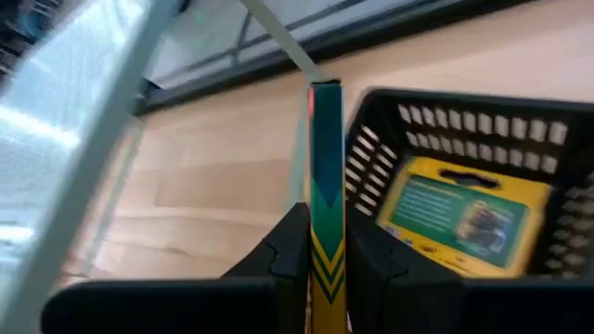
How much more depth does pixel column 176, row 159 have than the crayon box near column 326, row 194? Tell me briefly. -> Around 29.0 centimeters, I think.
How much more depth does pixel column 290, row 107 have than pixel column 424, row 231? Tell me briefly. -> Around 12.7 centimeters, I think.
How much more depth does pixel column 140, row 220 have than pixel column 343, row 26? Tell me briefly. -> Around 8.5 centimeters, I think.
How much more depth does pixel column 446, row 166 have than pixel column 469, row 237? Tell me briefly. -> Around 2.4 centimeters, I think.
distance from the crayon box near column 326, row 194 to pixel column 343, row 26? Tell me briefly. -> About 24.0 centimeters apart.
